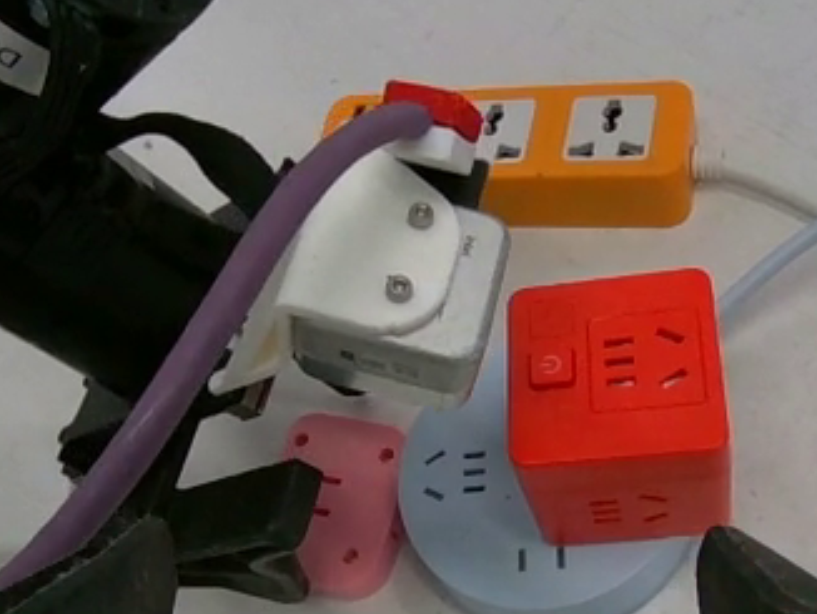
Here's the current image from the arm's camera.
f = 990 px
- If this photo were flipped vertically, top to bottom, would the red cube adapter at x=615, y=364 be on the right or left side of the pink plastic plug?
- right
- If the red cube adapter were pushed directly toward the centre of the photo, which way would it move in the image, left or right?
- left
